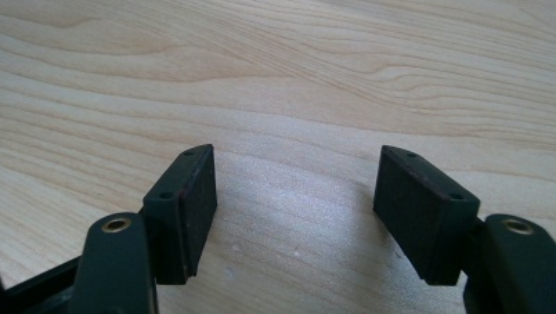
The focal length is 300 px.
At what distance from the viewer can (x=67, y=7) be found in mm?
159

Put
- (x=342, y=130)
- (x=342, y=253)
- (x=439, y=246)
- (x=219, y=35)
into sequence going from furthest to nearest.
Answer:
1. (x=219, y=35)
2. (x=342, y=130)
3. (x=342, y=253)
4. (x=439, y=246)

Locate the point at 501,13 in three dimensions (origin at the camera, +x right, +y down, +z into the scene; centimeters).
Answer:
(12.1, -7.8, 16.5)

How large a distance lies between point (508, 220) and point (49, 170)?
0.485 feet

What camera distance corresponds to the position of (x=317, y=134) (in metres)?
0.124

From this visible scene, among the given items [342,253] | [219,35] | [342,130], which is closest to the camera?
[342,253]

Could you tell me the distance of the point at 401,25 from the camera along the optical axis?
0.158m

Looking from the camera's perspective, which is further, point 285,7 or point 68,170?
point 285,7

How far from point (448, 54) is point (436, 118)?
0.137 ft

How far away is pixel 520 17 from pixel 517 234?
15.8 centimetres

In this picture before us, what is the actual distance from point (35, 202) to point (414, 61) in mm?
171

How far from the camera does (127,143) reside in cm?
12.0

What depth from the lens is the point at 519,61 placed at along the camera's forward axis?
148 mm

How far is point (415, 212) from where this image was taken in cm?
7.6

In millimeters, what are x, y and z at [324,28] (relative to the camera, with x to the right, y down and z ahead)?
(24, -66, 154)

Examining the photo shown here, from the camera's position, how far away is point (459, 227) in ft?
0.224

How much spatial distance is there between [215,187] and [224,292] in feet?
0.118

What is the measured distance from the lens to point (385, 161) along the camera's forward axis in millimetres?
91

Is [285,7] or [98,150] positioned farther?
[285,7]

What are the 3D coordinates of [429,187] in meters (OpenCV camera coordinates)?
(0.036, 0.007, 0.072)

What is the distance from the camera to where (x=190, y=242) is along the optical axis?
0.070m

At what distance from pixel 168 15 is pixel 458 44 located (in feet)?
0.493

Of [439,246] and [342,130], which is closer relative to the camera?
[439,246]
